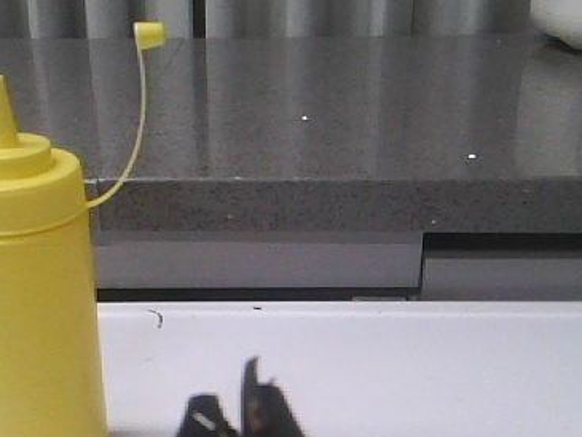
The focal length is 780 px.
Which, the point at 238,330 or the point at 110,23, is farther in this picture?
the point at 110,23

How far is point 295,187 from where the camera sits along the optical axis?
1.773ft

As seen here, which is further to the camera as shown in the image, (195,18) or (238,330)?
(195,18)

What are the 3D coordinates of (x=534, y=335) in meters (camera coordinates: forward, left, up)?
(0.531, -0.159, -0.077)

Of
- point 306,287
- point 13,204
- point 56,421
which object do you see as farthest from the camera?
point 306,287

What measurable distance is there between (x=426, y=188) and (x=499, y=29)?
2.234 ft

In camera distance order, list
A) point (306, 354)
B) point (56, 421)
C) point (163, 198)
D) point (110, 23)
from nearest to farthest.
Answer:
1. point (56, 421)
2. point (306, 354)
3. point (163, 198)
4. point (110, 23)

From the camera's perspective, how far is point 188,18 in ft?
3.609

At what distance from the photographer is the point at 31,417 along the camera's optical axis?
13.40 inches

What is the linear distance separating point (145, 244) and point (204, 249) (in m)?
0.043

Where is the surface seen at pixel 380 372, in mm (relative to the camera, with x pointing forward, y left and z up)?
(486, -54, -94)

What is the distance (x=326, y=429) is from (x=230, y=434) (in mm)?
347

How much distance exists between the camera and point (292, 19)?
1.105m

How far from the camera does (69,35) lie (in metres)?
1.135

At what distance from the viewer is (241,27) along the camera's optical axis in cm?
112.4

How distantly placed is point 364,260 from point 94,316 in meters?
0.261

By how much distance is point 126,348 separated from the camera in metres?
0.503

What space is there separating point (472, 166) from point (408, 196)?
5.8cm

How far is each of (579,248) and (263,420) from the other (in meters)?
0.521

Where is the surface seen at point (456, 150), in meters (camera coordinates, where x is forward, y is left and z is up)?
(0.608, -0.124, 0.051)

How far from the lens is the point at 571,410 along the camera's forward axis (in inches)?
17.91

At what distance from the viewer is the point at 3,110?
310 millimetres

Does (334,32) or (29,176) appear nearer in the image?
(29,176)
